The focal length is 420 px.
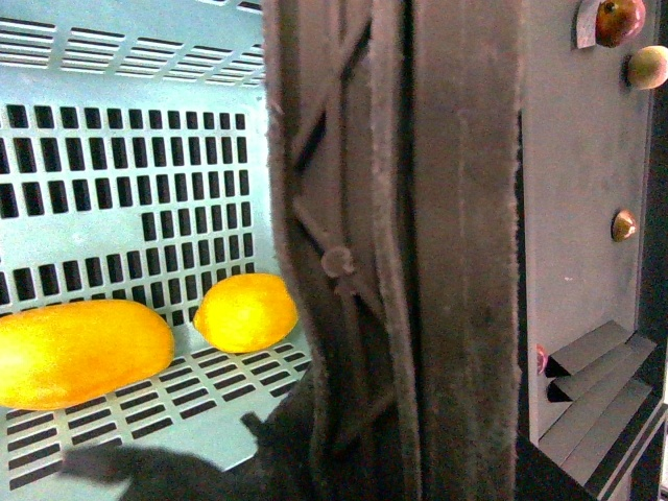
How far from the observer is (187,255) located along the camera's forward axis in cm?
32.9

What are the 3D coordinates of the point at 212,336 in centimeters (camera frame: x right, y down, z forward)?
(-9.3, 6.2, 32.0)

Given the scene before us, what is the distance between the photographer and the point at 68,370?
24.9cm

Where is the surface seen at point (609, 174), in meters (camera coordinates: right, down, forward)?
(0.572, -0.170, 0.858)

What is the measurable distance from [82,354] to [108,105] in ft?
0.532

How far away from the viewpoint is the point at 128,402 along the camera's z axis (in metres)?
0.276

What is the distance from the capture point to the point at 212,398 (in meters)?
0.286

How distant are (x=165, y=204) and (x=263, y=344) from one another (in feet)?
0.430

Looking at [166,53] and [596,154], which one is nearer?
[166,53]

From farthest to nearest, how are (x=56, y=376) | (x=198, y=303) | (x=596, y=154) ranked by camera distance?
(x=596, y=154)
(x=198, y=303)
(x=56, y=376)

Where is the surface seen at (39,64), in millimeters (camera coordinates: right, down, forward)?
(-173, -113, 242)

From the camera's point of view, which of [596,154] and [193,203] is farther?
[596,154]

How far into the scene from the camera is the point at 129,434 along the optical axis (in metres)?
0.250

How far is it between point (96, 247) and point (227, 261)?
9.8 centimetres

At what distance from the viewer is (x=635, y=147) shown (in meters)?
0.941

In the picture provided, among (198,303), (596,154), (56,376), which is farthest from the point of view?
(596,154)

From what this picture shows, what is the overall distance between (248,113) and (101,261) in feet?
0.530

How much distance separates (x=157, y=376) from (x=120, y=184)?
0.141 meters

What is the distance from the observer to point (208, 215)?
1.098ft

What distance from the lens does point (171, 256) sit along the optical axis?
32.2 centimetres

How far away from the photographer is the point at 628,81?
85.5 centimetres

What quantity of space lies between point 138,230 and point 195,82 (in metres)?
0.116
